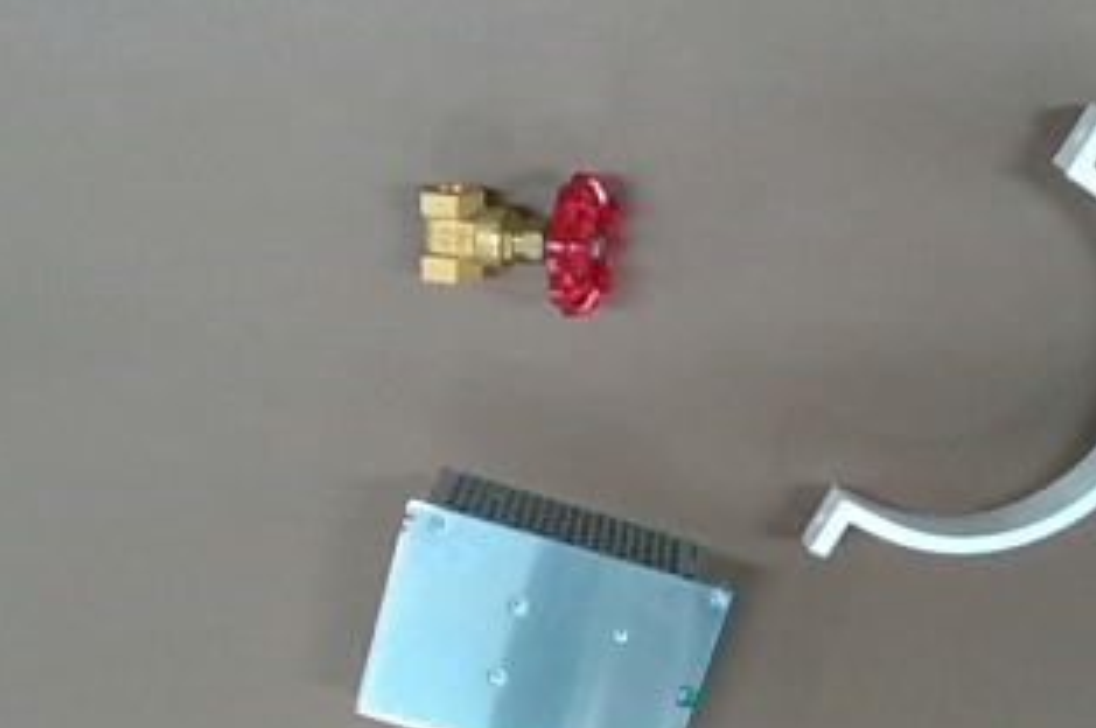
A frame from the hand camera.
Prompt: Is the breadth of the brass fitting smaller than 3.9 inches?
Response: yes

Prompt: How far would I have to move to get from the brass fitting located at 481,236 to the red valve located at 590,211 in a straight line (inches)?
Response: 1.7 inches

